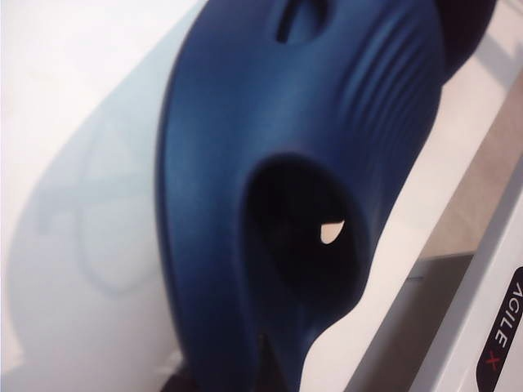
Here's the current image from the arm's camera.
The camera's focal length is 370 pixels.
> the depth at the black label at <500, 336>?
31.1 cm
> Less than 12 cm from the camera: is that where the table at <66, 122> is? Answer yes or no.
No
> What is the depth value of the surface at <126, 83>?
21.9 cm
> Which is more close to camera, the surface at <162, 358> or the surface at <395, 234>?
The surface at <162, 358>
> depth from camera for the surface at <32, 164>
18.9 cm
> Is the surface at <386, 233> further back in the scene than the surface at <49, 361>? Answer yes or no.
Yes
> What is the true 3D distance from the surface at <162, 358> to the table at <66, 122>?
13.7 cm
